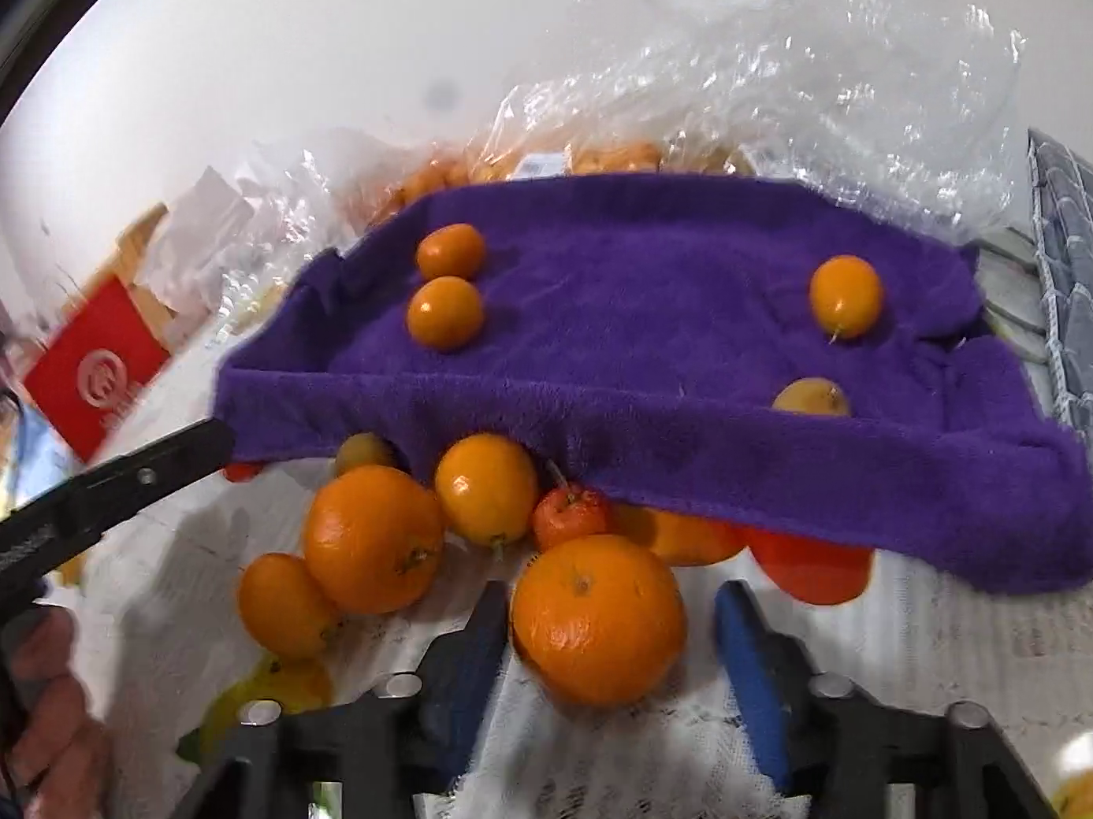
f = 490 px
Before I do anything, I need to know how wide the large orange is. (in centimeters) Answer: 4.2
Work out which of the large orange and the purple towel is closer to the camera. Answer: large orange
